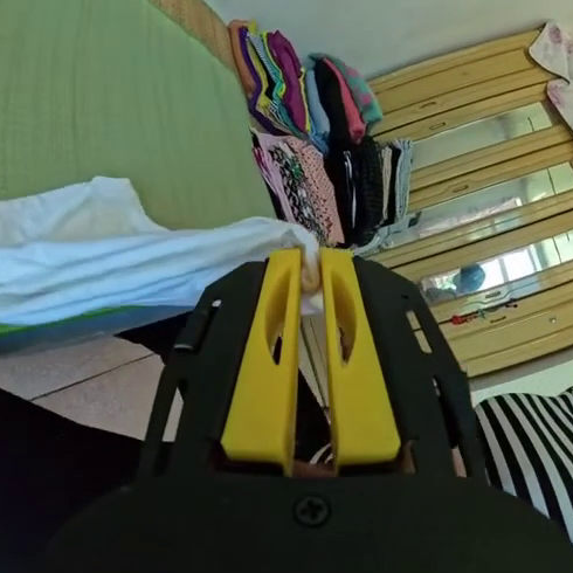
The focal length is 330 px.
Prompt: Give the depth of the spot at (144, 0) relative to the camera.
Response: 65.9 cm.

Prompt: Which has the larger distance to the camera, the spot at (309, 26) or the spot at (55, 57)?
Response: The spot at (309, 26).

Prompt: Do you think the spot at (264, 394) or the spot at (221, 54) is closer to the camera?
Response: The spot at (264, 394).

Prompt: What's the camera's distance to the spot at (503, 244)?
Response: 190.3 cm.

Prompt: What distance separates the spot at (336, 157) from the camera?
Response: 169.3 cm.

Prompt: Tell me the distance between the spot at (221, 54) and the spot at (55, 57).
Response: 92.7 cm.

